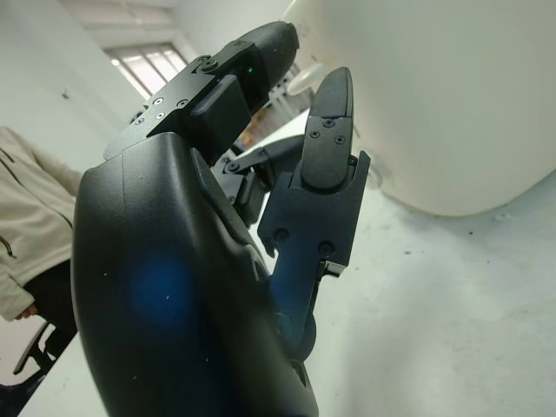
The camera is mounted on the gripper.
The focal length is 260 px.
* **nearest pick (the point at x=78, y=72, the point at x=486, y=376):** The point at x=486, y=376.
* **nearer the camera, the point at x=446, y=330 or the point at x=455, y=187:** The point at x=446, y=330.
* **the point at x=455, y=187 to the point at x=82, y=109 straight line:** 2761 millimeters.
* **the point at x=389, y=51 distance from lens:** 121 millimeters.
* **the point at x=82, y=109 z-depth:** 2176 millimeters.
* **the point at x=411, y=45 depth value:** 117 millimeters.
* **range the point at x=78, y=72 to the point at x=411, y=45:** 2921 millimeters.
